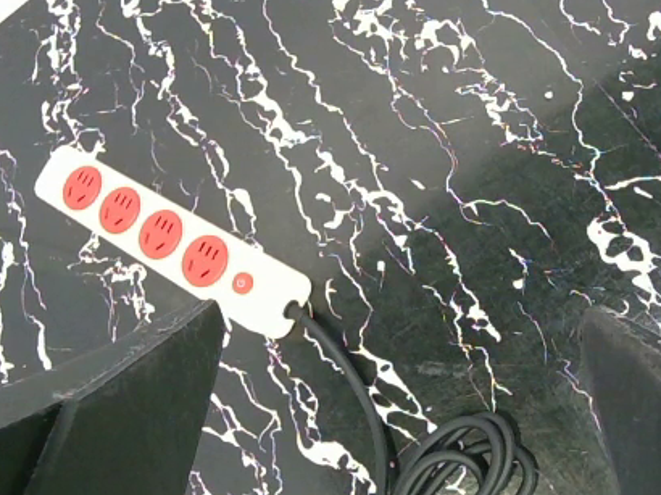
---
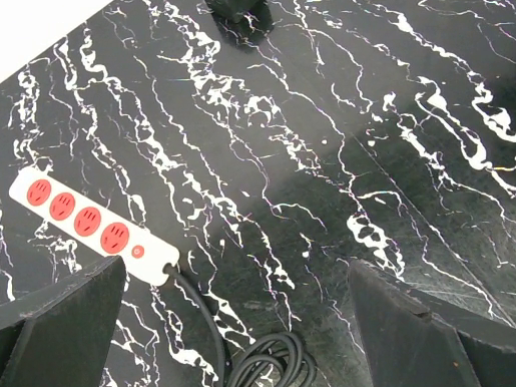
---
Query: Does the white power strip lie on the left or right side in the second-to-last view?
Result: left
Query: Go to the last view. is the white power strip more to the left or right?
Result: left
